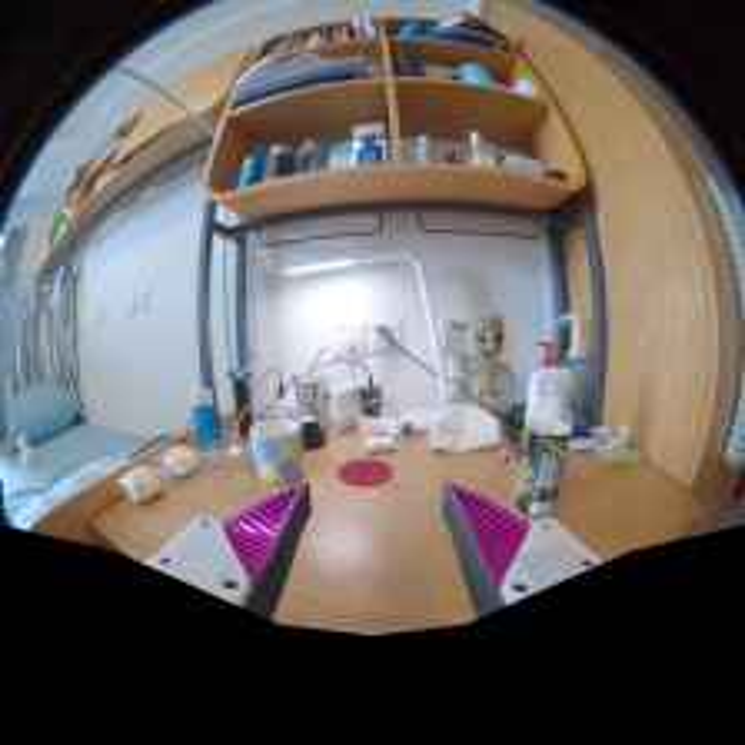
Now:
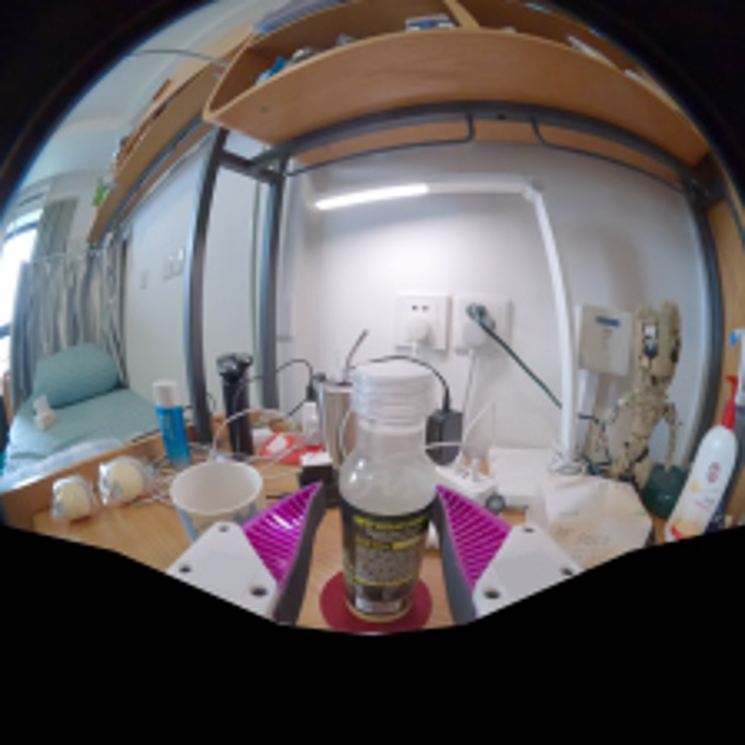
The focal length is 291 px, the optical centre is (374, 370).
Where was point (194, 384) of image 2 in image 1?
[210, 391]
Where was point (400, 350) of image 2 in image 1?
[336, 357]
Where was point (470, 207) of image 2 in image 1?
[376, 266]
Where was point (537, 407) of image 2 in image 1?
[424, 381]
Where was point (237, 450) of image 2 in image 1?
[246, 432]
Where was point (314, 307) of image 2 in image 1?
[274, 335]
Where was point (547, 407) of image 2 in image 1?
[429, 379]
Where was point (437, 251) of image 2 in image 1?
[355, 295]
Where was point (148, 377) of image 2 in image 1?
[111, 407]
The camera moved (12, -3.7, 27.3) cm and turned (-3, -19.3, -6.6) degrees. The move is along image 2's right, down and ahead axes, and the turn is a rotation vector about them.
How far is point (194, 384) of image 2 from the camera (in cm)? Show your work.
In image 1: (210, 391)
Lens distortion: too large to triangulate
Estimated depth ~ 38.5 cm
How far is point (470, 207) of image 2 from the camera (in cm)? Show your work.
In image 1: (376, 266)
Lens distortion: too large to triangulate
Estimated depth ~ 38.2 cm
